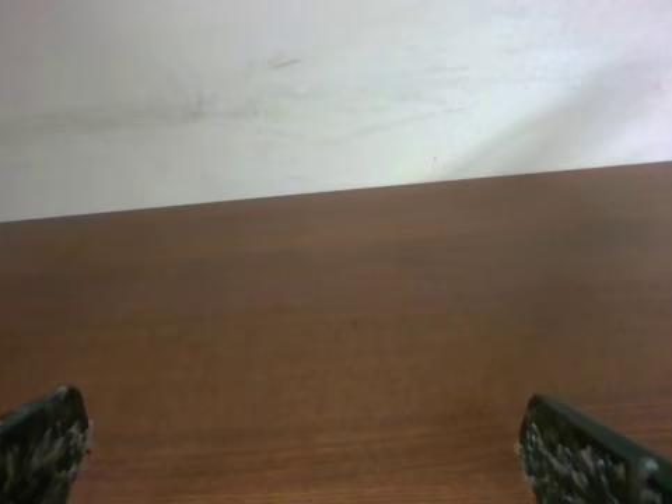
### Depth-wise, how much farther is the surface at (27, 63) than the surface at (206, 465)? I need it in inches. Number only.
10.1

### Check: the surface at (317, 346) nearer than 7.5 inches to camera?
no

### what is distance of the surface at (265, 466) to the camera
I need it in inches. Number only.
10.6

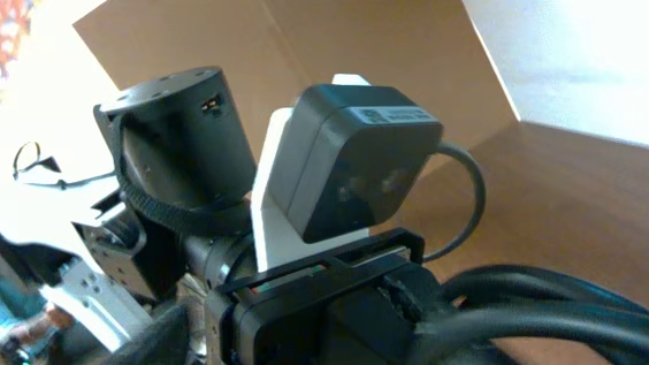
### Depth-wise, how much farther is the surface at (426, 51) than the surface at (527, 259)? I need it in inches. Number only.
14.9

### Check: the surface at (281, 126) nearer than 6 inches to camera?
yes

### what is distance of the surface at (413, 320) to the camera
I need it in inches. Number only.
4.7

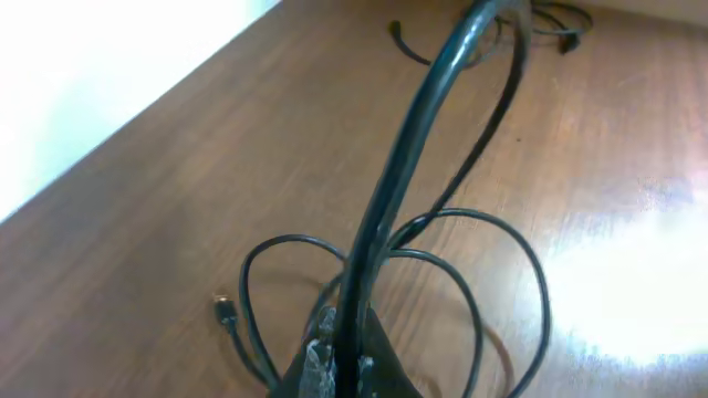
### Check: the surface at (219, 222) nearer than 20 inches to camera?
yes

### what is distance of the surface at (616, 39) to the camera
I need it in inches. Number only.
22.2

